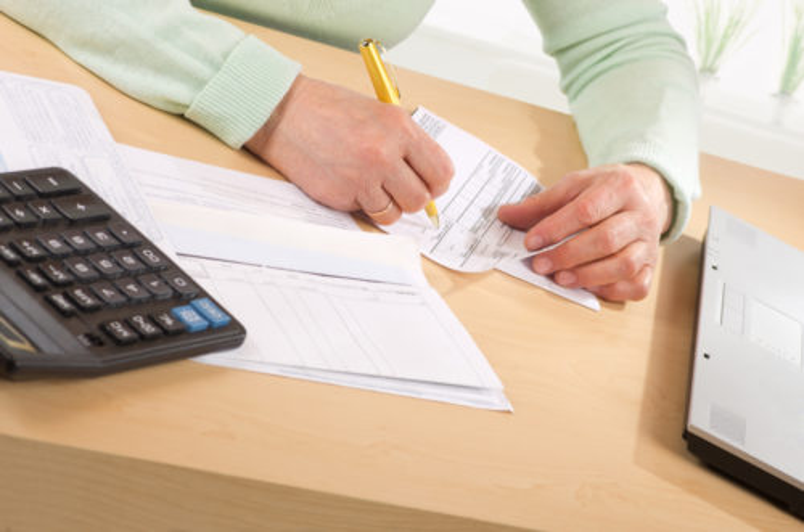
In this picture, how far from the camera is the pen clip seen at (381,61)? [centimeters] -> 94.4 centimetres
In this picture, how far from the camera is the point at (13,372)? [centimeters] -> 64.2 centimetres
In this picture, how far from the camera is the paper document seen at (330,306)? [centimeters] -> 77.1 centimetres
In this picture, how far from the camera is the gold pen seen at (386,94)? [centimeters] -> 94.2 centimetres
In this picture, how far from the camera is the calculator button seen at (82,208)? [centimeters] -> 73.1 centimetres
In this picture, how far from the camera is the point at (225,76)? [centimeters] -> 90.9 centimetres
